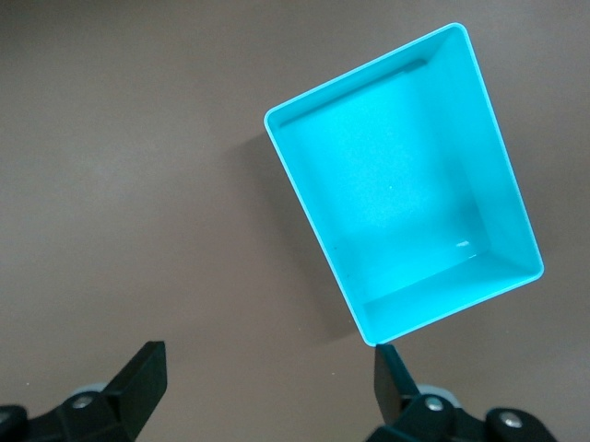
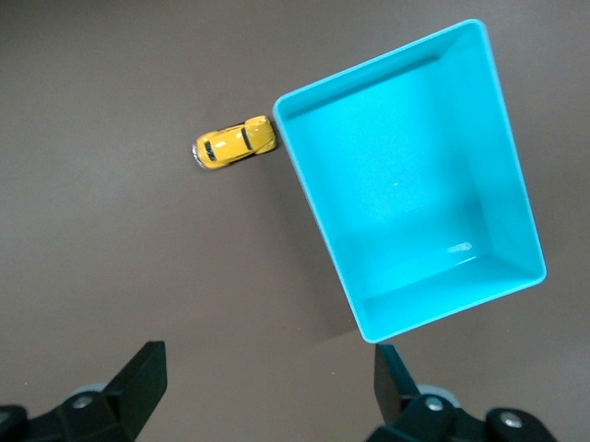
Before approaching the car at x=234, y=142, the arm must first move three inches to the left and five inches up.
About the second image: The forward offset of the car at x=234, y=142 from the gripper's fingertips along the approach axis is thirteen inches.
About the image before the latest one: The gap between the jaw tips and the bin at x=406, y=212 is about sixteen inches.
